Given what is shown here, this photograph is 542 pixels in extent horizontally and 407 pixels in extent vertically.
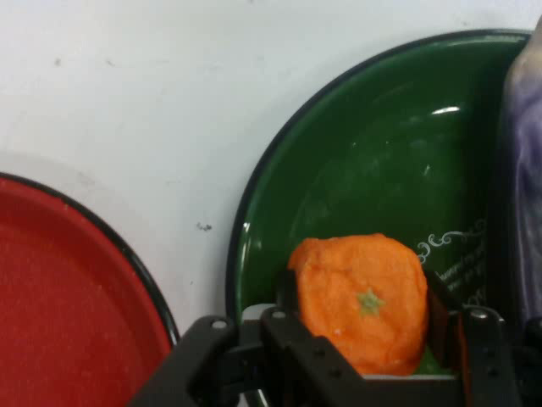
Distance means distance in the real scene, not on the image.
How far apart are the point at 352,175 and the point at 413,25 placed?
87 millimetres

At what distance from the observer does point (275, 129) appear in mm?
260

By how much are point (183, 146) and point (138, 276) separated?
3.09 inches

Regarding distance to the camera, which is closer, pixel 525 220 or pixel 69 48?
pixel 525 220

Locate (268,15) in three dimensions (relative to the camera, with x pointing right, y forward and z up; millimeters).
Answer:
(-1, 274, 100)

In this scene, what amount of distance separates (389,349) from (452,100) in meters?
0.14

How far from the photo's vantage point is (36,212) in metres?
0.24

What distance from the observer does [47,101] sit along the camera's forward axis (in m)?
0.28

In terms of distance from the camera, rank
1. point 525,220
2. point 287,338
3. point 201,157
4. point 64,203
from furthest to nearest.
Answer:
point 201,157
point 64,203
point 525,220
point 287,338

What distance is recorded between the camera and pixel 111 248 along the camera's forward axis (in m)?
0.22

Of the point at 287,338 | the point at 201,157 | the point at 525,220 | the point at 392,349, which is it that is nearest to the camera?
the point at 287,338

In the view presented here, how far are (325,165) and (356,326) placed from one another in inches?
3.74

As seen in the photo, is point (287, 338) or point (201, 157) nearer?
point (287, 338)

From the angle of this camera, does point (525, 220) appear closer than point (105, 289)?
Yes

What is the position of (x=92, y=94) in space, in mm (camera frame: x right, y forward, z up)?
(-95, 274, 58)

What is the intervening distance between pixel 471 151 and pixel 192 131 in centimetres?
13.7

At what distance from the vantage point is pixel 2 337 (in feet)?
0.81

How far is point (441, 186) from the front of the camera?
9.58 inches

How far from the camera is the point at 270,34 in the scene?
27.2cm

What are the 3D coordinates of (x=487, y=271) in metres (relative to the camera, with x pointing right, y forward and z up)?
(0.093, 0.223, -0.030)

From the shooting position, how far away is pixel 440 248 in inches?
9.35

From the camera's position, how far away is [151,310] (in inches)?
8.24

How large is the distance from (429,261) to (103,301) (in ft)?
0.50
